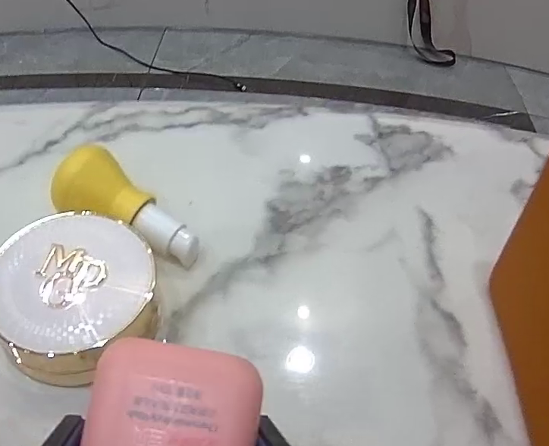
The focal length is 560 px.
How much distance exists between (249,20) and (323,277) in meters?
1.066

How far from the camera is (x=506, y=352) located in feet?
0.790

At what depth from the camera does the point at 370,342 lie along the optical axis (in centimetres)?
24.0

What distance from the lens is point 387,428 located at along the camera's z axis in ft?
0.698

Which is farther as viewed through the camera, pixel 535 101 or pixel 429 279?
pixel 535 101

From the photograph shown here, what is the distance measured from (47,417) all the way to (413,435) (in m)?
0.147

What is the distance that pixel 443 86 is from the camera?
1.139 metres

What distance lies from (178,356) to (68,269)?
4.88 inches

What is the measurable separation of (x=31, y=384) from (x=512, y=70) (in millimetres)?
1290

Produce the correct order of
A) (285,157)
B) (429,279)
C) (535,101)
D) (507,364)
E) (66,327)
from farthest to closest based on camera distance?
1. (535,101)
2. (285,157)
3. (429,279)
4. (507,364)
5. (66,327)

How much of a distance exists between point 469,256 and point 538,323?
6.7 cm

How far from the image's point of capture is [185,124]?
13.14 inches

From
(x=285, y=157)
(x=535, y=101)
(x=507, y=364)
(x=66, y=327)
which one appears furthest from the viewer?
(x=535, y=101)

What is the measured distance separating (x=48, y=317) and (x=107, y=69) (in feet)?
3.336

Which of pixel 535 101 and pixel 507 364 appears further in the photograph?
pixel 535 101

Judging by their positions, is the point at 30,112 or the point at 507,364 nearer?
the point at 507,364

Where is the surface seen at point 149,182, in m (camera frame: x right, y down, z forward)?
(-0.066, -0.022, 0.298)

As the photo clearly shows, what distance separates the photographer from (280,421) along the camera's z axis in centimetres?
21.2

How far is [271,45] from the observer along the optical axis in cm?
119.7

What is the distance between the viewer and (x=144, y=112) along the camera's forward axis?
1.120ft

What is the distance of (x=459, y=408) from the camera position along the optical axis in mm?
221

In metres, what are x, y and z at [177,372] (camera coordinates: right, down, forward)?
(-0.020, 0.030, 0.112)

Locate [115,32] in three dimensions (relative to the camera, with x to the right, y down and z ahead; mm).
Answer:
(-348, -446, 1229)
